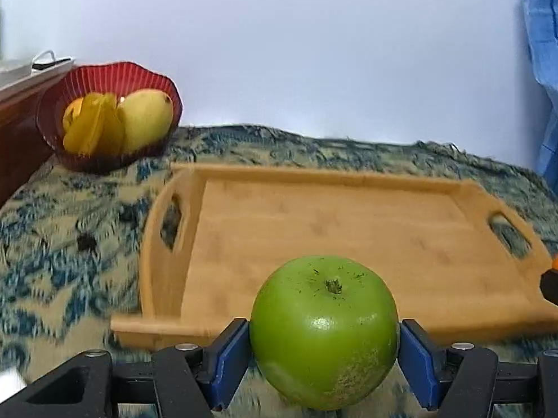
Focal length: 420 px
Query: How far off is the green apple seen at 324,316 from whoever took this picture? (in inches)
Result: about 5.0 in
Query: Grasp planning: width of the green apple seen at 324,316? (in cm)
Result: about 5.0 cm
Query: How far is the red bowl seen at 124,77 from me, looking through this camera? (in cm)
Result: about 60.2 cm
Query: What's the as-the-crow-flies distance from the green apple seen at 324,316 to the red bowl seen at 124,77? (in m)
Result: about 0.637 m
